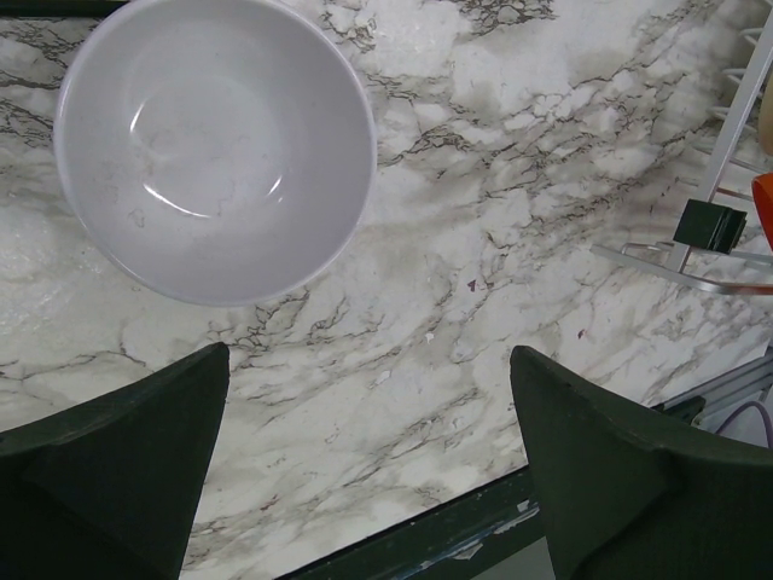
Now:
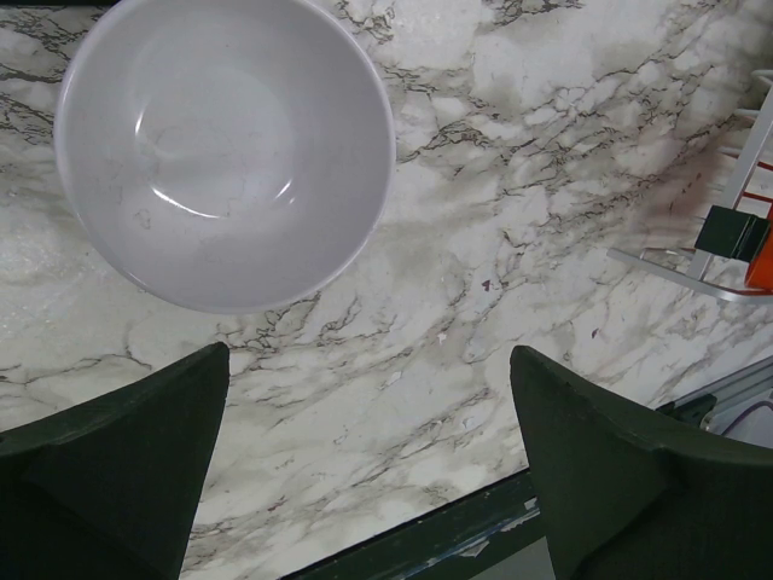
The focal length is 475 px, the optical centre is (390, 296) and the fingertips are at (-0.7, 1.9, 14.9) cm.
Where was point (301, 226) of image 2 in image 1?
[288, 225]
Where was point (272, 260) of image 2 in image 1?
[261, 257]
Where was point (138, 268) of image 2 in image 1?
[133, 264]
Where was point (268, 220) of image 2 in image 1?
[257, 220]
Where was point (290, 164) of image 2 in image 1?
[277, 167]
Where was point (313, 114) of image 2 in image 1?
[299, 119]
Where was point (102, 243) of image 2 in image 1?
[98, 237]
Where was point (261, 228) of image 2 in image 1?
[250, 228]
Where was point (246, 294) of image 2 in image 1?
[236, 288]
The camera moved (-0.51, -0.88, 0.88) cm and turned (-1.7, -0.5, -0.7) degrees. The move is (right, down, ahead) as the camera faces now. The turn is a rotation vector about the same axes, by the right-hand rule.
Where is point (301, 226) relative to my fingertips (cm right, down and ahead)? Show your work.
Same point in image 1: (288, 225)
Lens distortion: small
With the camera's turn undone = (288, 225) rotated by (1.7, 0.5, 0.7) degrees = (293, 209)
Shift in y = 209 − 226 = -17 px
Pixels from centre = 209 − 296 = -87 px
Depth = (focal length × move down − pixels from centre × move ahead) / shift = (475 × (-0.88) − (-87) × 0.88) / (-17) = (-418 − (-76.56)) / (-17) = -341.44 / (-17) = 20.1 cm
Right of the camera = (x − centre x) × depth / focal length = (301 − 390) × 20.1 / 475 = -3.8 cm
Down from the camera = (y − centre y) × depth / focal length = (226 − 296) × 20.1 / 475 = -3.0 cm
From the fingertips = (right, down, depth) − fingertips = (-3.8, -3.0, 20.1) − (-0.7, 1.9, 14.9) = (-3.1, -4.9, 5.2) cm
Between the fingers? no
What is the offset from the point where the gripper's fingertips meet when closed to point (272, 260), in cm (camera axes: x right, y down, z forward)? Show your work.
Same point in image 1: (261, 257)
Lens distortion: small
With the camera's turn undone = (261, 257) rotated by (1.7, 0.5, 0.7) degrees = (266, 241)
Shift in y = 241 − 260 = -19 px
Pixels from centre = 241 − 296 = -55 px
Depth = (focal length × move down − pixels from centre × move ahead) / shift = (475 × (-0.88) − (-55) × 0.88) / (-19) = (-418 − (-48.4)) / (-19) = -369.6 / (-19) = 19.5 cm
Right of the camera = (x − centre x) × depth / focal length = (272 − 390) × 19.5 / 475 = -4.8 cm
Down from the camera = (y − centre y) × depth / focal length = (260 − 296) × 19.5 / 475 = -1.5 cm
From the fingertips = (right, down, depth) − fingertips = (-4.8, -1.5, 19.5) − (-0.7, 1.9, 14.9) = (-4.1, -3.4, 4.6) cm
Between the fingers? no
